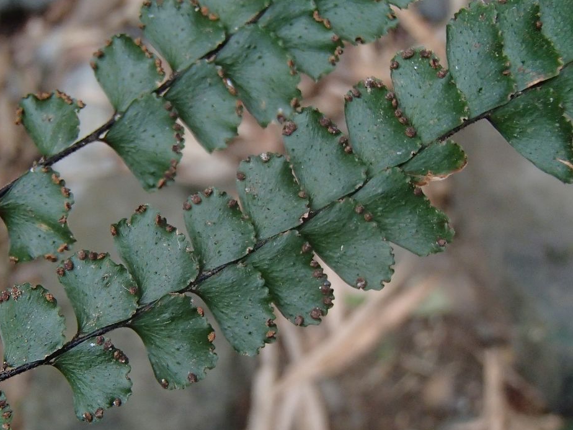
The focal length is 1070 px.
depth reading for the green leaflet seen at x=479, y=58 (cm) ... 13.2
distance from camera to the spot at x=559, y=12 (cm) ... 12.9
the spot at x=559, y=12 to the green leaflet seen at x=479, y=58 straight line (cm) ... 1.1
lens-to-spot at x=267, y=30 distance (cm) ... 13.8
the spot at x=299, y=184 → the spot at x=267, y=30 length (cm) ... 2.0
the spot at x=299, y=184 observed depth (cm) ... 13.6
